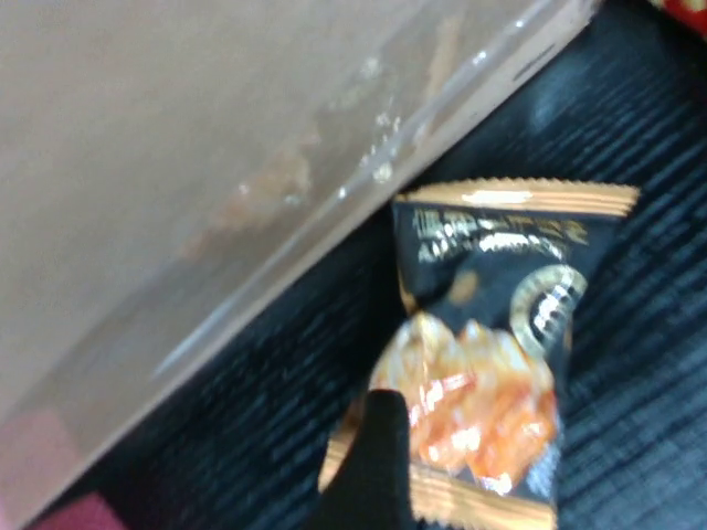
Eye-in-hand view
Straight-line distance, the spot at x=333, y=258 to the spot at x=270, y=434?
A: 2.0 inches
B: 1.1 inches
A

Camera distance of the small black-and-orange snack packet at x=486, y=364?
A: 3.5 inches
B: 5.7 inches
B

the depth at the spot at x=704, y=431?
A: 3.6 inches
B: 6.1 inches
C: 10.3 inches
B

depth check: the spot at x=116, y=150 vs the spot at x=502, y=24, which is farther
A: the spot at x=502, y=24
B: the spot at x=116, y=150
B

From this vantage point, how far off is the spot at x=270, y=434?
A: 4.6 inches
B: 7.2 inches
B

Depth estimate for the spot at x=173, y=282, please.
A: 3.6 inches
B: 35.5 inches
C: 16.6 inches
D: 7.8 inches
D

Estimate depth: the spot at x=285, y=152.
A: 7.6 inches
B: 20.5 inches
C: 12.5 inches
A

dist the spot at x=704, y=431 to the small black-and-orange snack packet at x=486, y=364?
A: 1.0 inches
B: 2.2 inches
B

